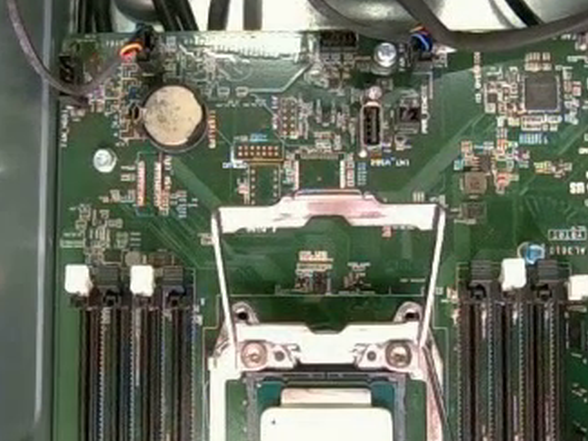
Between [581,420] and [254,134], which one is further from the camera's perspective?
[254,134]

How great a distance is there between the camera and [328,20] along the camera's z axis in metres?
0.256

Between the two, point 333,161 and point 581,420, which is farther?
point 333,161

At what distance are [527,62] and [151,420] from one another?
0.172 meters

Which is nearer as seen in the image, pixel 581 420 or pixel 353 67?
pixel 581 420

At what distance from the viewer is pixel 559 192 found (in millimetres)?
237

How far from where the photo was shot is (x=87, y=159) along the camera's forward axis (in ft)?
0.798

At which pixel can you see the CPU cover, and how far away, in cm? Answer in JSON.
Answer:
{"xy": [331, 208], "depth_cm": 23.7}

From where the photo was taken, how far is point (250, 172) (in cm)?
24.1

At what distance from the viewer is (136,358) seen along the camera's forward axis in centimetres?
23.4

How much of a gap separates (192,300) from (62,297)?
44 millimetres

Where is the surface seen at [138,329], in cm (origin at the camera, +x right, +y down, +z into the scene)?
(-5.1, 3.6, 23.3)

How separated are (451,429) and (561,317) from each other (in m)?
0.050

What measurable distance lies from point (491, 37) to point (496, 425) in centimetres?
12.6

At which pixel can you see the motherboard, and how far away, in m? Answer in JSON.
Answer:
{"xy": [567, 199], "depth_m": 0.237}

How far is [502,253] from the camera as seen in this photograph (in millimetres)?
236

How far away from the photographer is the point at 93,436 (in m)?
0.230

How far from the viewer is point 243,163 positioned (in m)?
0.241

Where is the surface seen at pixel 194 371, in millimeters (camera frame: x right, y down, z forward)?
(-33, 50, 235)
